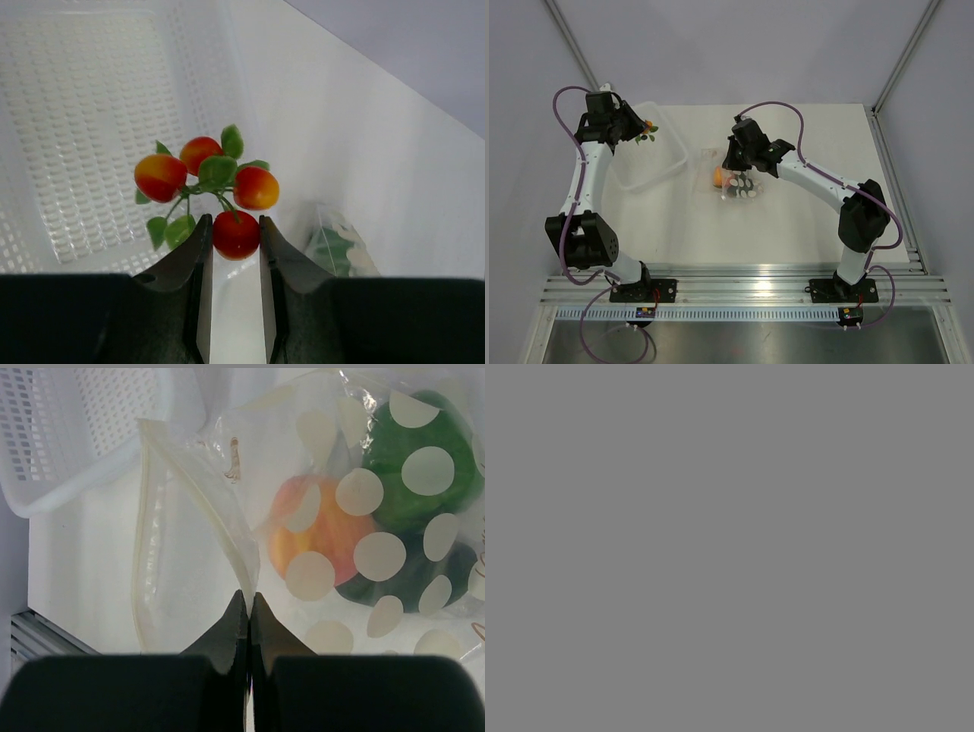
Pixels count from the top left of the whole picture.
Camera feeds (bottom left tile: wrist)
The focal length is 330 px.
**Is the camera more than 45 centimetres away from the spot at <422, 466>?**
No.

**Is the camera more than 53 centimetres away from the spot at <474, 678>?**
No.

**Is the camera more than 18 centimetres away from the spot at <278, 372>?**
Yes.

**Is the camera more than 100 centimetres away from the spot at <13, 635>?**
No.

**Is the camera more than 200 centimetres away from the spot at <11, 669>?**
No.

